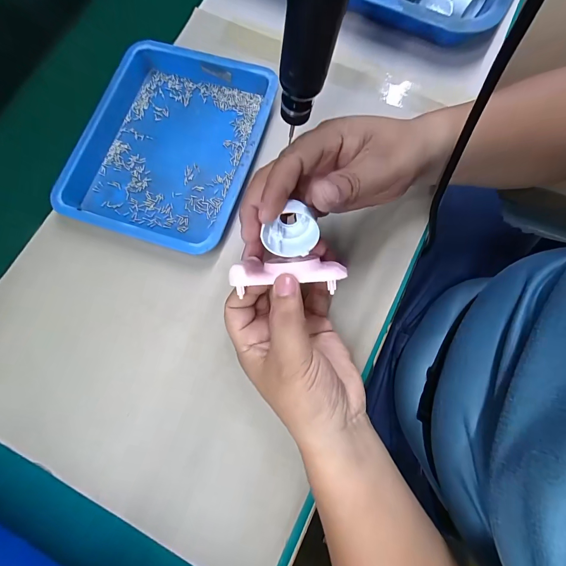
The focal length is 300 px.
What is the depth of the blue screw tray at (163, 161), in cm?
31.3
